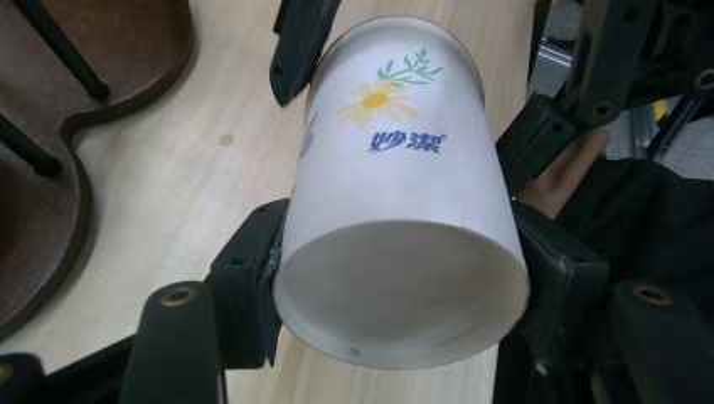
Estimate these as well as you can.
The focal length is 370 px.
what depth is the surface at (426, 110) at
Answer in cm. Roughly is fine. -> 7 centimetres
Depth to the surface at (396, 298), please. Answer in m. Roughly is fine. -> 0.07 metres
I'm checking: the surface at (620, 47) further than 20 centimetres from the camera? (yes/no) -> no
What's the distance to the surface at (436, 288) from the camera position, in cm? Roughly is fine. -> 7 centimetres
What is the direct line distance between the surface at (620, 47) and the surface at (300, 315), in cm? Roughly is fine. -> 10 centimetres
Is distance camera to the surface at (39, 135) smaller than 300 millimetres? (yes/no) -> yes
